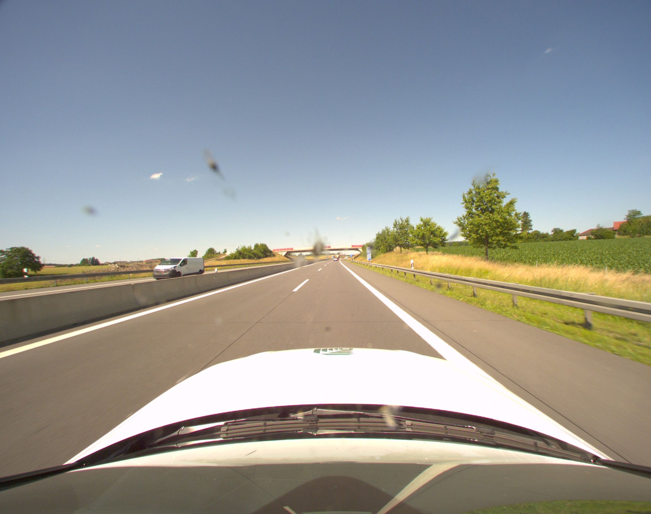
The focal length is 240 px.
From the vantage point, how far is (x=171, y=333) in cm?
506

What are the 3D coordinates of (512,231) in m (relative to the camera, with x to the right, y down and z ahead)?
(14.21, -1.87, 18.94)

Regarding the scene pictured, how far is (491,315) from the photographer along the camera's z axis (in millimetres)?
6053

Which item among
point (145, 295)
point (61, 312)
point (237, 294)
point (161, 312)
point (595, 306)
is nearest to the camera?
point (595, 306)

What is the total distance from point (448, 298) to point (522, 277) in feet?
22.5

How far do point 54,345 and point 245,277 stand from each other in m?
12.9

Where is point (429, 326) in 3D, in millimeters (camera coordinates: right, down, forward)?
(2112, 1487, 5166)

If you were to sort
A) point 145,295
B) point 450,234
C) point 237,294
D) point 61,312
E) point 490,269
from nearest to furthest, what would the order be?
point 61,312, point 145,295, point 237,294, point 490,269, point 450,234

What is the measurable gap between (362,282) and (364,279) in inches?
60.0

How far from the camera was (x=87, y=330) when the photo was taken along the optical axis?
5.34 metres

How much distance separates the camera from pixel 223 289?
1252 centimetres

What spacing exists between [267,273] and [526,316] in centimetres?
2003

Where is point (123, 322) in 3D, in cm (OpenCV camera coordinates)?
(-513, 163, 604)

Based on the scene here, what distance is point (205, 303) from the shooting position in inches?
335

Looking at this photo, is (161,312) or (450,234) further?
(450,234)

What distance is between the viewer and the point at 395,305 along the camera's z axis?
773cm

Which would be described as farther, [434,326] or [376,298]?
[376,298]

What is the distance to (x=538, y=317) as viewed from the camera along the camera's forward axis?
543cm

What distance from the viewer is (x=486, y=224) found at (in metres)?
19.5

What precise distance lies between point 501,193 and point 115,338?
2661 centimetres

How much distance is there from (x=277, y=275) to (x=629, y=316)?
818 inches

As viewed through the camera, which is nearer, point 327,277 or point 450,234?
point 327,277

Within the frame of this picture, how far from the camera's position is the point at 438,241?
34195 mm
